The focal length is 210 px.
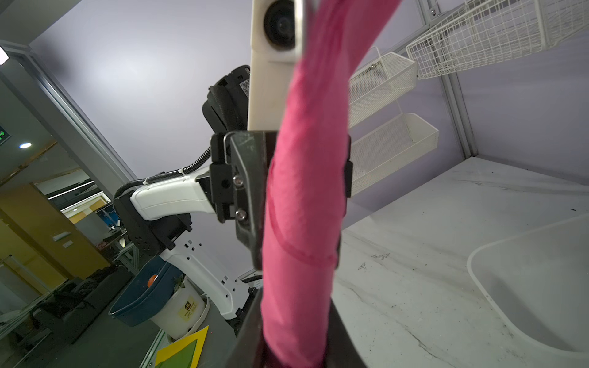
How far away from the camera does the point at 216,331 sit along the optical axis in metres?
0.648

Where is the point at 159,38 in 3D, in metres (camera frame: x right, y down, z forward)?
(-0.375, -0.372, 0.589)

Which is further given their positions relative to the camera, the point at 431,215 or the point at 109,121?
the point at 109,121

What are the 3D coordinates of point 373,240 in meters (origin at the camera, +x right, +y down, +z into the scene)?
(0.241, 0.171, 0.605)

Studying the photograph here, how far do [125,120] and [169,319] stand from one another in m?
0.612

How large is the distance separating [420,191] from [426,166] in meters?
0.106

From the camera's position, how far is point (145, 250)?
391mm

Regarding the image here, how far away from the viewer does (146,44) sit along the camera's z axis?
1.939ft

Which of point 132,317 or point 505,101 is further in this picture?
point 132,317

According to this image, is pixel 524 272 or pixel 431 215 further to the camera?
pixel 431 215

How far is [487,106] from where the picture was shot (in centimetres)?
57.3

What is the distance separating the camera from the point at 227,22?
23.05 inches

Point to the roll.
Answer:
(306, 191)

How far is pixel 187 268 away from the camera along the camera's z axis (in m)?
0.412

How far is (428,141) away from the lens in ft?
1.760

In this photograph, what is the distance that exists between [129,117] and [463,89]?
3.354 feet

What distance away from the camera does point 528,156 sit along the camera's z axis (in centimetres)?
53.2

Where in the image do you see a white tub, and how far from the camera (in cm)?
(525, 287), 33.7 cm

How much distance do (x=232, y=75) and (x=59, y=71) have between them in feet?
2.472
